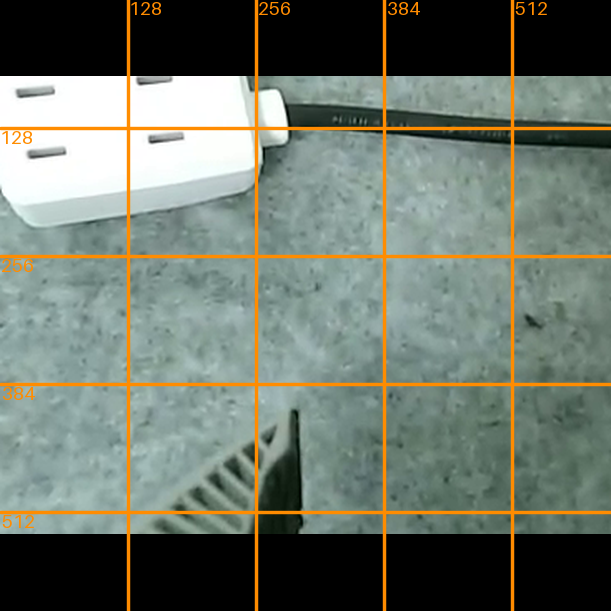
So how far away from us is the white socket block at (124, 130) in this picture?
~14.6 centimeters
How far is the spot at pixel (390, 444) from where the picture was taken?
~15.8 centimeters
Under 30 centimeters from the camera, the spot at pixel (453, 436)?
Yes
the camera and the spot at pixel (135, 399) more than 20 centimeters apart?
No
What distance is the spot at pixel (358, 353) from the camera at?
~16.1 centimeters
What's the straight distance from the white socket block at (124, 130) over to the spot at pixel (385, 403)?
~7.5 centimeters
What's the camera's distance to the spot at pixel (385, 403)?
~15.9 centimeters
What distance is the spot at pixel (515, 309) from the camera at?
~16.1 centimeters
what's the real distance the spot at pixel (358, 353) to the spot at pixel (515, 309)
~3.6 centimeters
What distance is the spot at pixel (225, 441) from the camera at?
~15.9 centimeters
